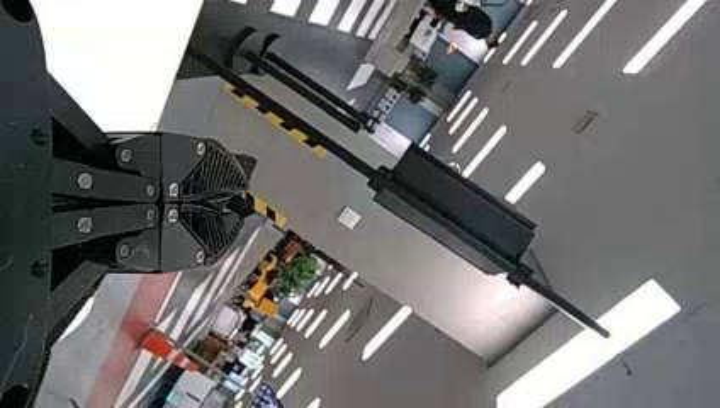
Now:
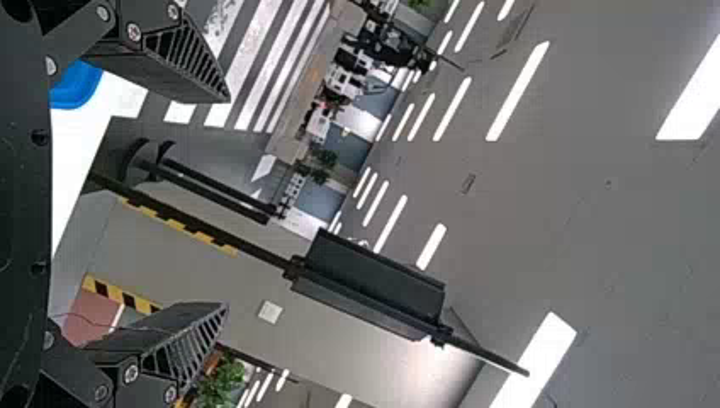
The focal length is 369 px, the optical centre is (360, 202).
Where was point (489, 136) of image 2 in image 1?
[629, 68]
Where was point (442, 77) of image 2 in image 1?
out of view
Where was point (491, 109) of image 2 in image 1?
[640, 34]
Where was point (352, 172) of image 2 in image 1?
[450, 94]
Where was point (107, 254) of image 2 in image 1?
[213, 138]
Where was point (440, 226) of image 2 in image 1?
[539, 165]
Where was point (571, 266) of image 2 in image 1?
[696, 234]
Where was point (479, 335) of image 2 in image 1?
[554, 283]
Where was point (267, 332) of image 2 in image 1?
[344, 235]
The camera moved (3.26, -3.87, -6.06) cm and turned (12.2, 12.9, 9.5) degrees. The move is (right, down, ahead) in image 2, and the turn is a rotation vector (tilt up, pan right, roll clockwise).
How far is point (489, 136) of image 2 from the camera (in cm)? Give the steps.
In image 1: (629, 68)
Lens distortion: small
Without the rotation = (629, 68) rotated by (-12.2, -12.9, -9.5) degrees = (493, 133)
Disparity in x = 493 - 489 = 4 px, too small to triangulate
Depth by eye ≈ 440.4 cm
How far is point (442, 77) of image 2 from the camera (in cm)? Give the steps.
In image 1: out of view, so can't triangulate
Depth by eye ≈ 847.2 cm
